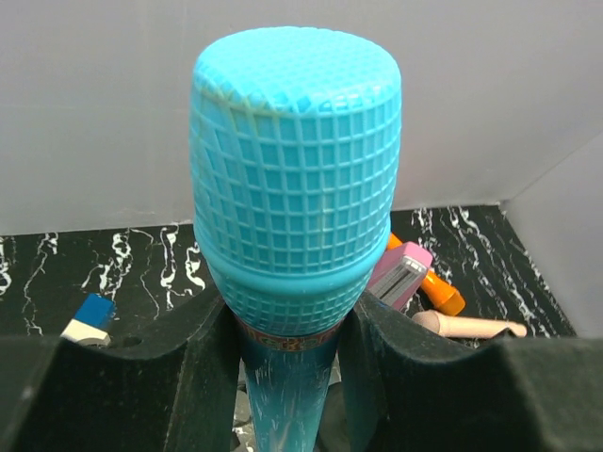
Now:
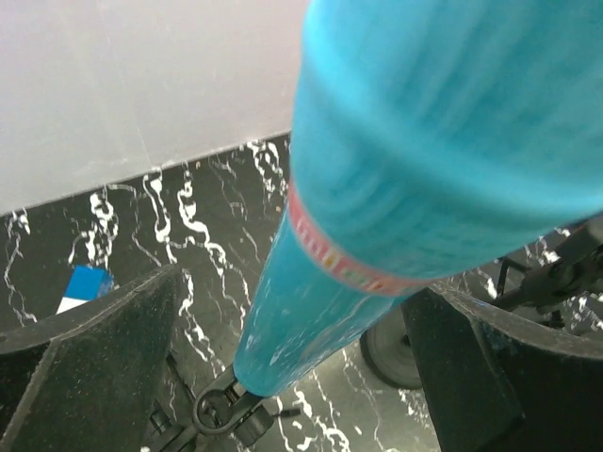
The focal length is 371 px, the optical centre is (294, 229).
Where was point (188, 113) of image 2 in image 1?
hidden
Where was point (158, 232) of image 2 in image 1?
[163, 278]
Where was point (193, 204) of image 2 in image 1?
[198, 261]
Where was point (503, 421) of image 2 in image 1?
on the gripper
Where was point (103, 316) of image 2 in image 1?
on the gripper
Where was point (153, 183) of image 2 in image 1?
[169, 235]
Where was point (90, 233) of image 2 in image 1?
[106, 266]
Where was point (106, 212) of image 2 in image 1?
[124, 251]
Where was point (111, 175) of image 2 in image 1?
[137, 221]
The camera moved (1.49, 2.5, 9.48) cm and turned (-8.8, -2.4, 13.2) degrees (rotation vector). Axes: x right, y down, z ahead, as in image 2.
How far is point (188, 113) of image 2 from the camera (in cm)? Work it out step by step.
Same point in image 1: hidden, so can't triangulate
Depth by eye ≈ 46.7 cm
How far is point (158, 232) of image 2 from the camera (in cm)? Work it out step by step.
Same point in image 1: (163, 278)
Lens distortion: small
Without the rotation = (163, 278) rotated by (8.8, 2.4, -13.2) degrees = (190, 247)
Disparity in x = 190 − 158 = 32 px
Pixels from centre = 190 − 294 = -104 px
Depth = (focal length × move right − pixels from centre × move ahead) / disparity = (371 × 1.49 − (-104) × 9.48) / 32 = (552.79 − (-985.92)) / 32 = 1538.71 / 32 = 48.1 cm
